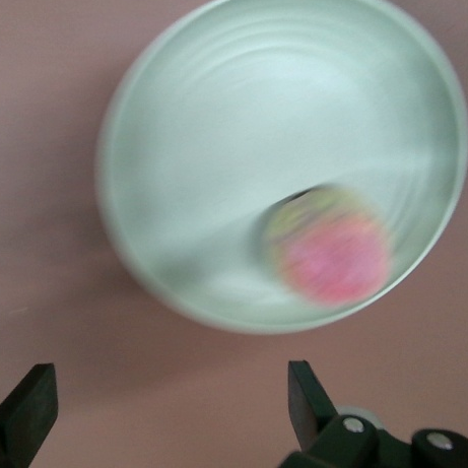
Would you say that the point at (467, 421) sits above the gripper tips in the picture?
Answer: No
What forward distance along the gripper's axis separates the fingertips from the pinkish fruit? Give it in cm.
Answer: Approx. 7.1 cm
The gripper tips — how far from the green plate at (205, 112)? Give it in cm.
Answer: Approx. 15.5 cm
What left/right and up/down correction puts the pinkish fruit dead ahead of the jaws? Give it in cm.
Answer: 9.1 cm right, then 3.7 cm up
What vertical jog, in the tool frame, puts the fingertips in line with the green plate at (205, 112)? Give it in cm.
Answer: 12.1 cm up
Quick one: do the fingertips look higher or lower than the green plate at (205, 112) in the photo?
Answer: Lower
